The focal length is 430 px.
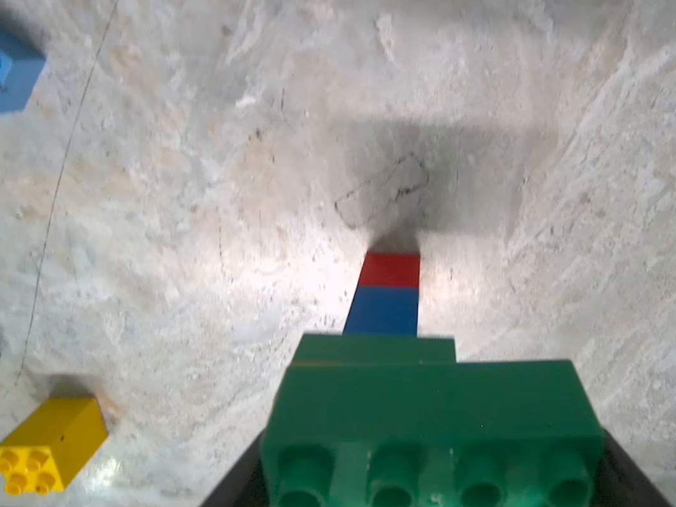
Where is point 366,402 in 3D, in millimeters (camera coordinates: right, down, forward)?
(7, 27, 87)

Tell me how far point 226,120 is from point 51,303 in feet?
0.52

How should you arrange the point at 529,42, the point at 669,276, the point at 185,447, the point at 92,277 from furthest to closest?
the point at 185,447, the point at 92,277, the point at 669,276, the point at 529,42

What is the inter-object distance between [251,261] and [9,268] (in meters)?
0.14

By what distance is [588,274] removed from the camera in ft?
0.77

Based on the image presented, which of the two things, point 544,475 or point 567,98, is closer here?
point 544,475

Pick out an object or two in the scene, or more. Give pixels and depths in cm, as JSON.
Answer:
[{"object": "green oblong brick", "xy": [428, 413], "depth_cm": 8.2}]

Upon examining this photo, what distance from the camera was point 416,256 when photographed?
250 millimetres

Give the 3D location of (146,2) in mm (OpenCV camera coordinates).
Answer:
(-91, -116, 224)

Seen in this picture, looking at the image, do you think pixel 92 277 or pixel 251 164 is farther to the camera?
pixel 92 277

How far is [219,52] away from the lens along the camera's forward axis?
8.94 inches

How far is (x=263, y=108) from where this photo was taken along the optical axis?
234 mm

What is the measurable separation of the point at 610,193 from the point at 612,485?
18.7 centimetres

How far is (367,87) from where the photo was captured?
0.22 m

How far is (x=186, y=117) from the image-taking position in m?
0.24

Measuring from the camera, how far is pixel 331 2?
20.6 cm

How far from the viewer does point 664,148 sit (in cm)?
19.9

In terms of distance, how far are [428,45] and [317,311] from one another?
0.16m
